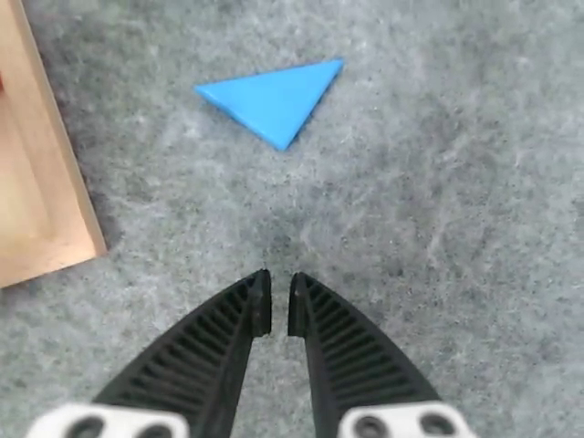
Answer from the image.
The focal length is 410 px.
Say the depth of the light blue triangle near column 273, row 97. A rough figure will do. Approx. 5 inches
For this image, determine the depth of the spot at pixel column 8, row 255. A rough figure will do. Approx. 5 inches
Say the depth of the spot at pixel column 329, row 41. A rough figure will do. Approx. 6 inches
